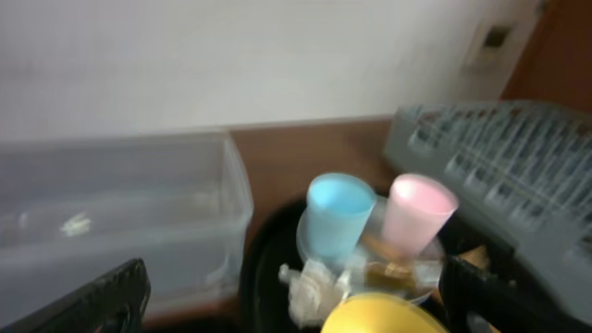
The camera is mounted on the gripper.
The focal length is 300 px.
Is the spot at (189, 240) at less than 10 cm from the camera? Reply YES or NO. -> NO
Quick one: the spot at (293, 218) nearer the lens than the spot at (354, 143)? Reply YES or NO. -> YES
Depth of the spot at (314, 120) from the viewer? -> 74.3 cm
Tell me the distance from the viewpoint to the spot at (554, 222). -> 36.0 cm
